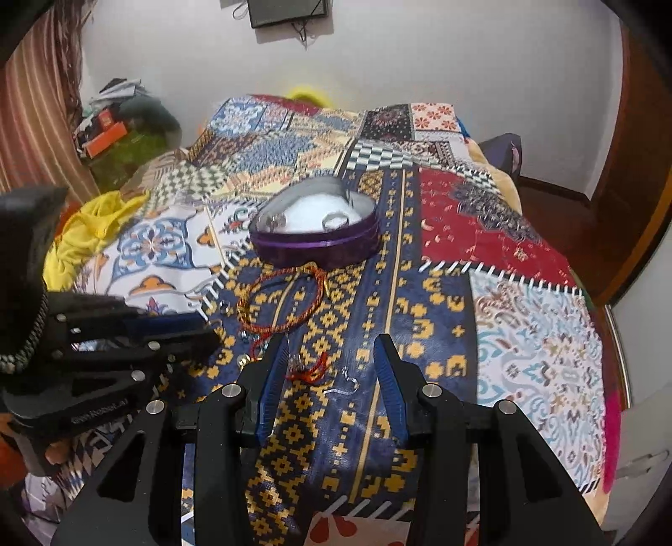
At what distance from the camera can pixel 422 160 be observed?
13.81 inches

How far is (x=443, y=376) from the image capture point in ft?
0.382

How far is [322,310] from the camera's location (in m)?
0.163

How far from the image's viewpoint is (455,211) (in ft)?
0.712

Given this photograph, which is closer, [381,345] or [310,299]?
[381,345]

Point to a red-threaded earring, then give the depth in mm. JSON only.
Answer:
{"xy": [308, 376], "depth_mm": 135}

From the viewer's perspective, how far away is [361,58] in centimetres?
96.4

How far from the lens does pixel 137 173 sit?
3.133ft

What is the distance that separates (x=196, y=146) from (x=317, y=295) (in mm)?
544

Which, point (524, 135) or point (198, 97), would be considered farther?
point (198, 97)

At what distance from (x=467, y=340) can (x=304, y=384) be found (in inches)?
3.67

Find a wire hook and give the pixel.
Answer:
(347, 378)

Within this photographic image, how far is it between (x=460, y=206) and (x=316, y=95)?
134.2 cm

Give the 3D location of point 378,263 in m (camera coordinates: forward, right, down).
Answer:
(0.189, 0.037, -0.011)

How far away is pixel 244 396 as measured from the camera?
0.073 meters

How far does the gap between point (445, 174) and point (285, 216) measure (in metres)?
0.202

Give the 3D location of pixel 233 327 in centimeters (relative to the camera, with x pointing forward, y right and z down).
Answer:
(16.8, -6.4, 3.4)

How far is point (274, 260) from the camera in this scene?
19.9 cm

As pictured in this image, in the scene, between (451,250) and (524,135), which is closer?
(451,250)
